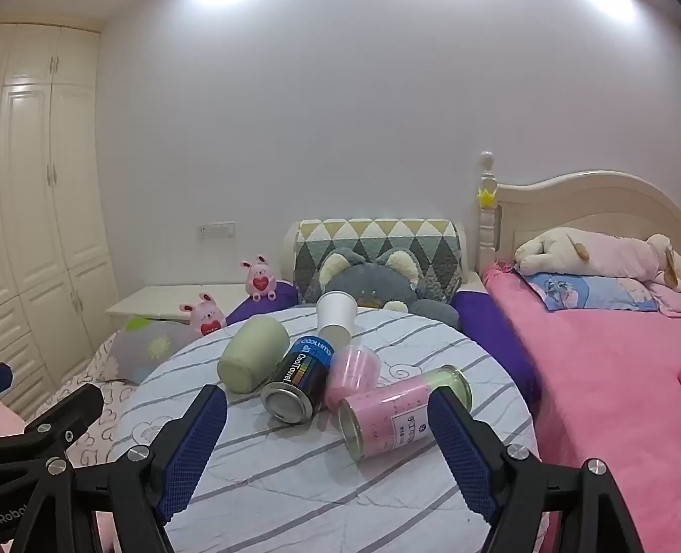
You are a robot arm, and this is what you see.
### Is it more than 300 cm from the camera to the spot at 216,249?
no

### What depth would a depth sensor at the camera report for the spot at 170,235 (cm)?
The distance between the lens and the spot at 170,235 is 159.0 cm.

### I'm trying to figure out if the spot at 259,432 or the spot at 509,214 is closer to the camera. Which?
Of the spot at 259,432 and the spot at 509,214, nearest the camera position is the spot at 259,432.

### Could you figure out which of the spot at 502,212 and the spot at 510,470 is farther away?
Between the spot at 502,212 and the spot at 510,470, the more distant from the lens is the spot at 502,212.

### camera to the spot at 88,272 distance pls
(in cm)
In this image, the depth of the spot at 88,272 is roughly 153.6 cm.

### For the log: distance between the spot at 216,249 and the spot at 502,212 (cm)?
Going straight from the spot at 216,249 to the spot at 502,212 covers 140.3 cm.

